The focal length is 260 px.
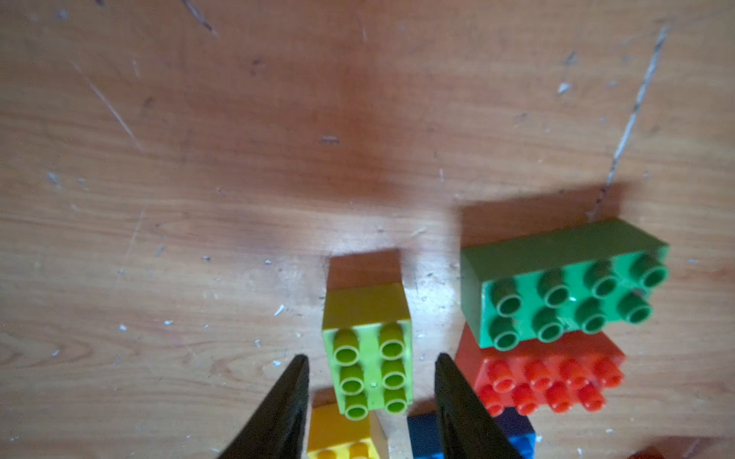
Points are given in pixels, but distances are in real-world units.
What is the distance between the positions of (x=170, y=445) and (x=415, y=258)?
17.1cm

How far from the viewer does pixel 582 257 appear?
0.088 m

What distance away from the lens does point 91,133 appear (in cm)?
7.4

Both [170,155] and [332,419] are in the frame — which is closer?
[170,155]

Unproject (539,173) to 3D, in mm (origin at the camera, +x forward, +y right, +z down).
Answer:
(90, 59, -16)

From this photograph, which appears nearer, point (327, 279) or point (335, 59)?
point (335, 59)

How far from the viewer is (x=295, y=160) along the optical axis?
0.082 meters

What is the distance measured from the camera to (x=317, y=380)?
130 millimetres

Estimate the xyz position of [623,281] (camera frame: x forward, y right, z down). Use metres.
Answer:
(0.090, 0.089, 0.019)

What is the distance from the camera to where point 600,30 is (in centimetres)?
7.2

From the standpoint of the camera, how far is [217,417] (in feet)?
0.448

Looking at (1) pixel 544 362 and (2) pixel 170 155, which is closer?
(2) pixel 170 155

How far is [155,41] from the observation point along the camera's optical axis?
0.066 m

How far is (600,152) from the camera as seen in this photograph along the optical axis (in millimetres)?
88

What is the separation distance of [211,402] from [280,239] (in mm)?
100

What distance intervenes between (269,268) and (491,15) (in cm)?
10.3

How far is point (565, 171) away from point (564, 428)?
17.3cm

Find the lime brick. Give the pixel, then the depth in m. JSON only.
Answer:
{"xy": [368, 349], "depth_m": 0.093}
